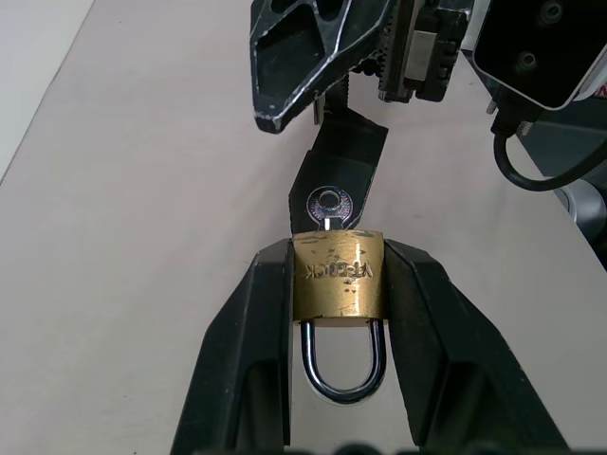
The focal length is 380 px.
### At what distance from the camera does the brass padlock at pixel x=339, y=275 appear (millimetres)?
Approximately 91 millimetres.

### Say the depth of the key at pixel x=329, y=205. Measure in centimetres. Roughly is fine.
Approximately 11 centimetres.

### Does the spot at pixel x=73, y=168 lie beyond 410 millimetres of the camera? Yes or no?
No.

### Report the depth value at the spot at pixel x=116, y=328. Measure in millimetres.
Approximately 183 millimetres.

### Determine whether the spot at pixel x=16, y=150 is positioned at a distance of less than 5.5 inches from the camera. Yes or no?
No.

